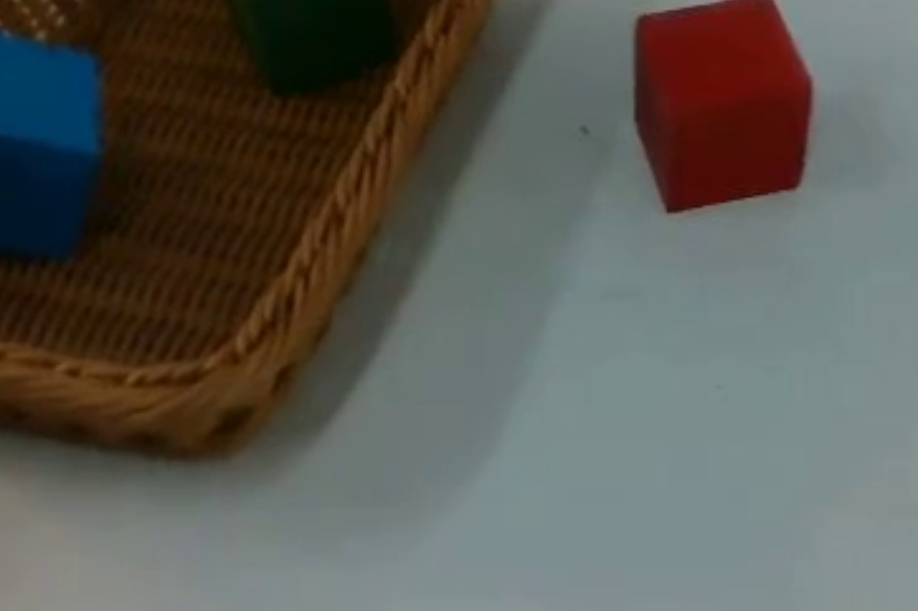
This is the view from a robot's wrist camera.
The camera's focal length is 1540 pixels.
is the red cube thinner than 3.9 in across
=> Yes
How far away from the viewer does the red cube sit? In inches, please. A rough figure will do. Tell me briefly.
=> 20 in, roughly.
